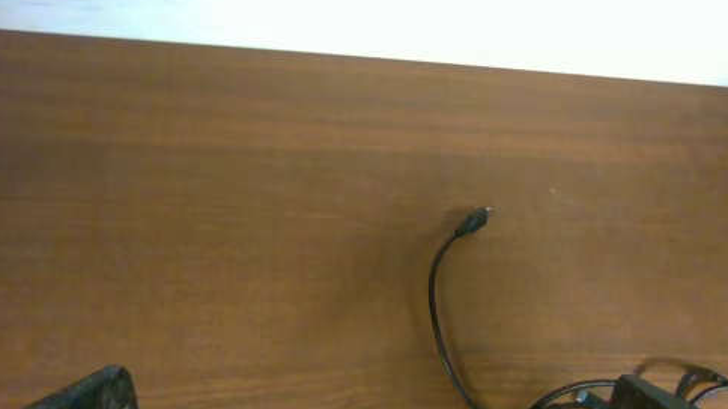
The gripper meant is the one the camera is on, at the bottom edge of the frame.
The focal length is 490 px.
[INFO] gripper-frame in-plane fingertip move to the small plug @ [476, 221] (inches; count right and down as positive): (4, 6)
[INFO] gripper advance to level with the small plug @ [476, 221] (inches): 16
